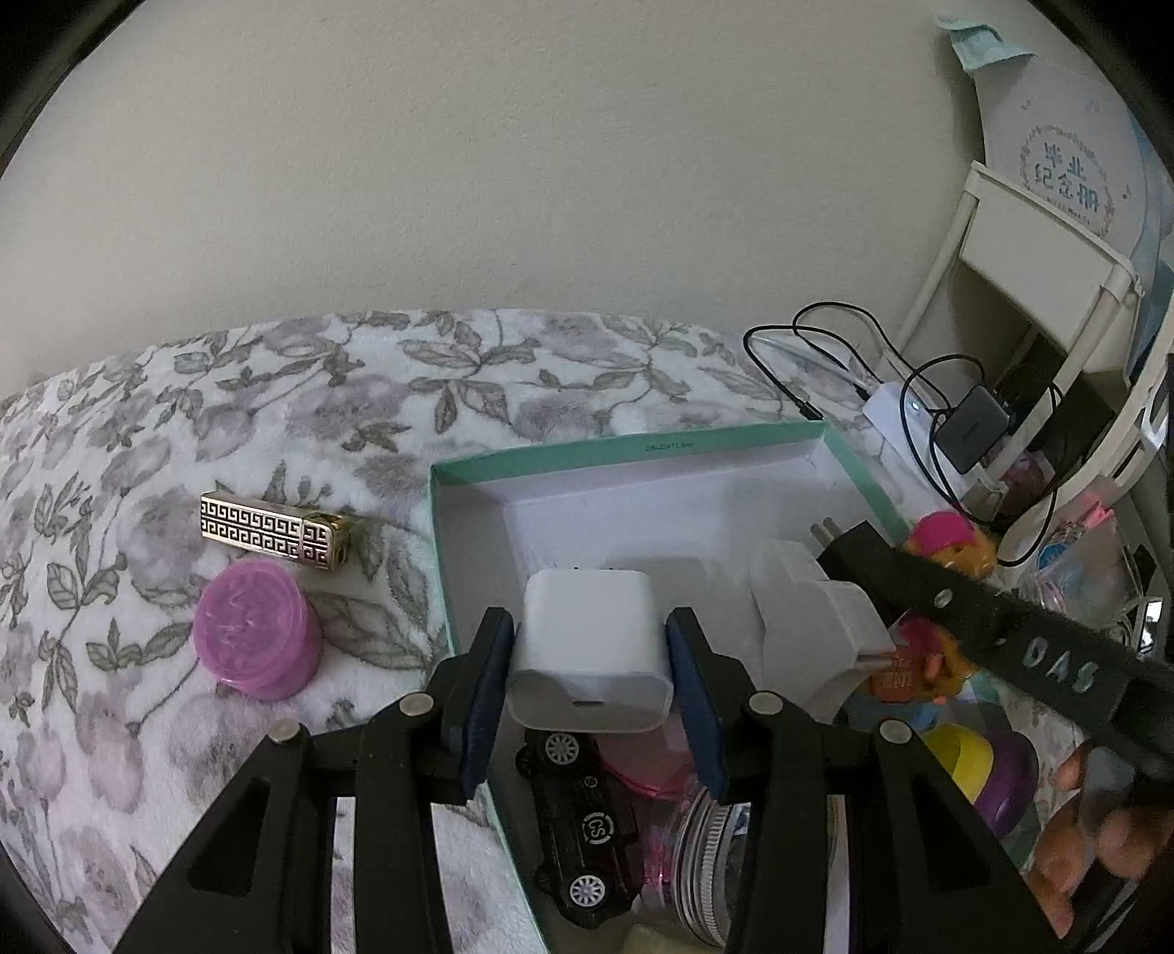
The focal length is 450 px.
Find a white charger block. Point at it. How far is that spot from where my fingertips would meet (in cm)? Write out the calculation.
Where the fingertips would meet: at (584, 622), depth ~ 13.1 cm
White charger block: at (588, 667), depth ~ 10.3 cm
Ahead = object depth - fingertip depth = 10.3 - 13.1 = -2.8 cm
Right of the fingertips ~ 0.1 cm
Down from the fingertips ~ 0.4 cm
Straight-line distance = sqrt(ahead**2 + right**2 + down**2) = sqrt((-2.8)**2 + 0.1**2 + 0.4**2) = 2.8 cm
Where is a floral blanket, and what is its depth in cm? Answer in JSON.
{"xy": [250, 389], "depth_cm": 22.6}
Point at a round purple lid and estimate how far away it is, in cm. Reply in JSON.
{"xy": [250, 614], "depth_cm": 12.5}
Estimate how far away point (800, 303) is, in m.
0.391
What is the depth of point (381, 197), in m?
0.258
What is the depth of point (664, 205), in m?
0.306
